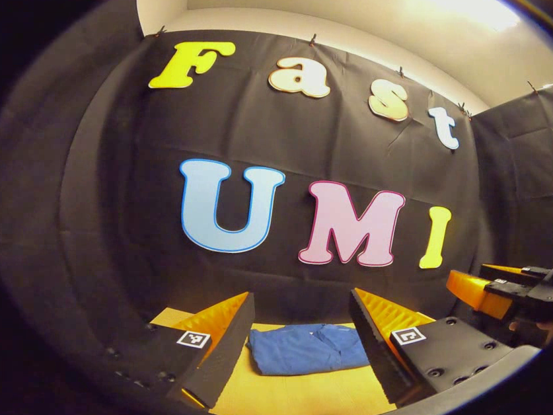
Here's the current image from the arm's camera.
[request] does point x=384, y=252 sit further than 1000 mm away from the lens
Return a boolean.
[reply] false
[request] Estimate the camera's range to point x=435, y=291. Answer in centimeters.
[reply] I'd estimate 64.6 cm.
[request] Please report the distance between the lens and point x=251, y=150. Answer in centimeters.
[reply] It's roughly 56.9 cm from the lens.
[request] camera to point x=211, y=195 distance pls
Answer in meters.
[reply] Its depth is about 0.564 m.
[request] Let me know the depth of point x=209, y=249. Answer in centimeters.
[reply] Looks like 57.3 cm.
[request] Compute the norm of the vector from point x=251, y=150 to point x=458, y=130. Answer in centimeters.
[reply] They're about 89.1 cm apart.
